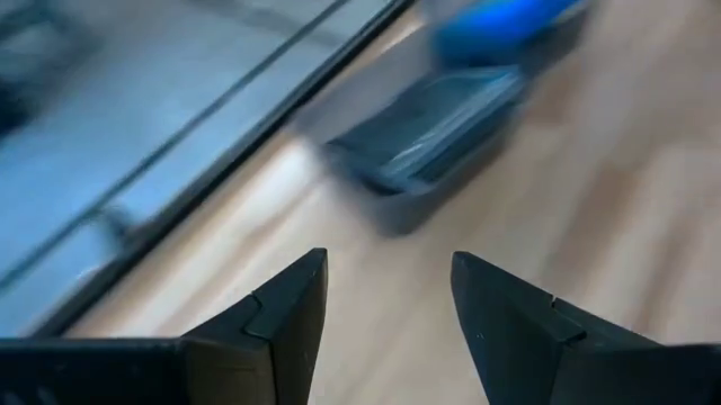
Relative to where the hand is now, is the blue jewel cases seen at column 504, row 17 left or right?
right
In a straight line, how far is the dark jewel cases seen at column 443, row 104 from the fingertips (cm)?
25.7 centimetres
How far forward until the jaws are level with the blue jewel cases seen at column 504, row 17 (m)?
0.323 metres
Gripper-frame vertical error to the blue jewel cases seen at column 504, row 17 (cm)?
up by 11.2 centimetres
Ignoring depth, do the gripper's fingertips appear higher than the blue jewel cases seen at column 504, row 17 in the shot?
no
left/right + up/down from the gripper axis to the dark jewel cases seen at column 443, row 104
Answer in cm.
right by 6.2 centimetres, up by 3.0 centimetres
